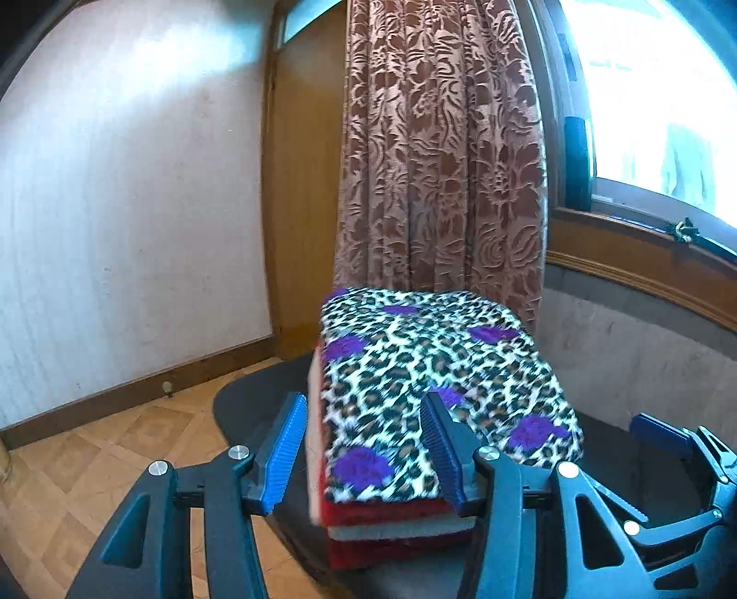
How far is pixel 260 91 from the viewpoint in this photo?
4.164 feet

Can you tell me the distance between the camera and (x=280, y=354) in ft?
6.220

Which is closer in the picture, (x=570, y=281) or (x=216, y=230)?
(x=570, y=281)

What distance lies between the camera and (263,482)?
0.066 metres

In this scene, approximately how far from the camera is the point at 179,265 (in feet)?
4.327

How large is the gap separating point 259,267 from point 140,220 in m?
0.825

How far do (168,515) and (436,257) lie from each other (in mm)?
630

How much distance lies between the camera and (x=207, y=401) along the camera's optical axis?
4.564 feet

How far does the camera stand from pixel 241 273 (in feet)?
5.315

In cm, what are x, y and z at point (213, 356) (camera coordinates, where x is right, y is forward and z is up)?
(-95.2, 159.1, -26.3)

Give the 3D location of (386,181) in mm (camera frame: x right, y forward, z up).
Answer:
(53, 633, 324)

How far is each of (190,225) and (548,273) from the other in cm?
163.7

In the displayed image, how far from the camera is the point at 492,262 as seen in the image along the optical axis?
1.737ft

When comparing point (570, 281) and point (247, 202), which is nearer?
point (570, 281)

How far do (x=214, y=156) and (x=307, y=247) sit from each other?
2.674 ft

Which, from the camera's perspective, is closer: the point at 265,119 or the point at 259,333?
the point at 265,119

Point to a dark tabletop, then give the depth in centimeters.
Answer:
(249, 406), 58.5 centimeters

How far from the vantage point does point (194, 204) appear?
1278mm
